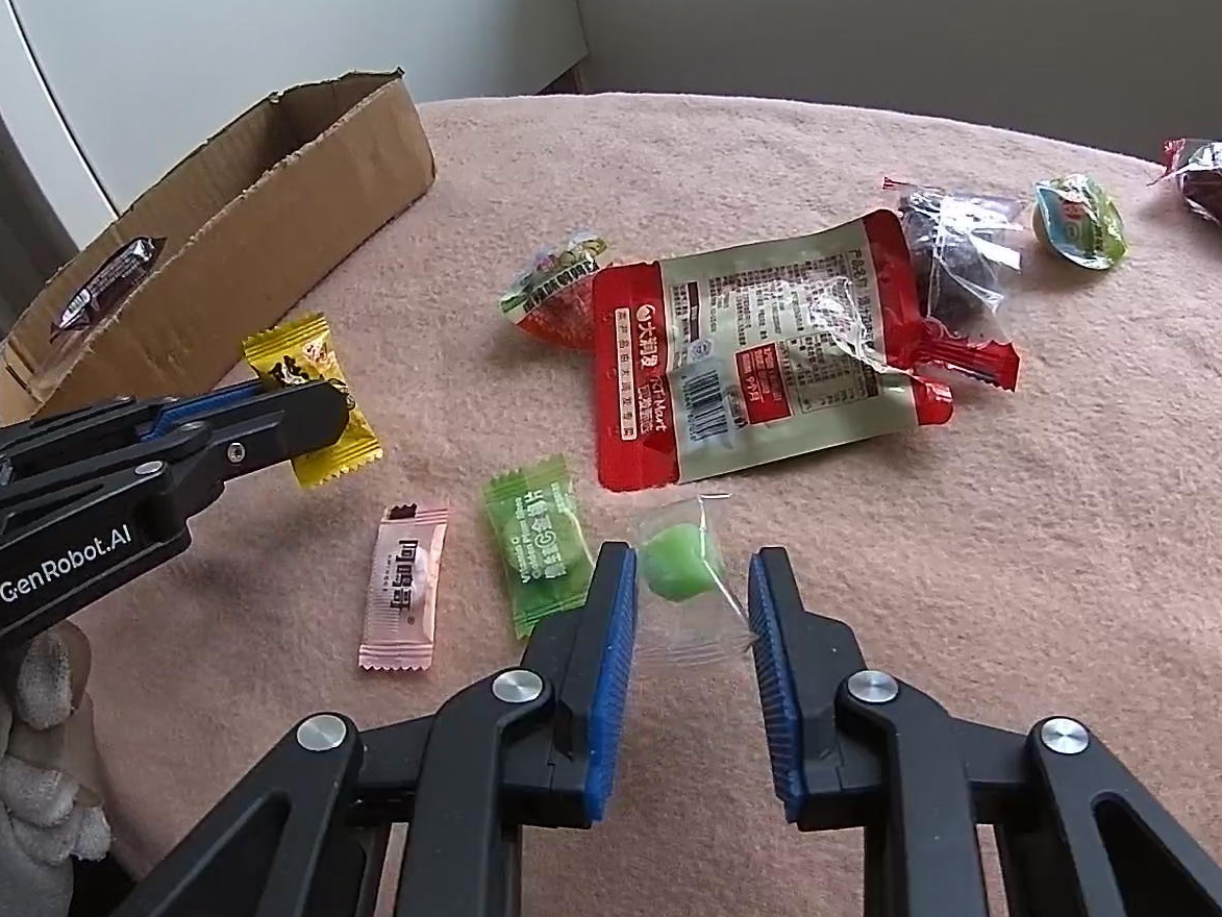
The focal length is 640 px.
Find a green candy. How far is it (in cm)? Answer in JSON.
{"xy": [678, 559], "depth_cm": 12.0}
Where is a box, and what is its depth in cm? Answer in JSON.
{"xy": [296, 182], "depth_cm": 23.1}
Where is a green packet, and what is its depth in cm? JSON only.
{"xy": [527, 506], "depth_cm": 16.3}
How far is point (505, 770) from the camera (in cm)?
6.5
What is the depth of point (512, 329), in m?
0.222
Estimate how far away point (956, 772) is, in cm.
5.8
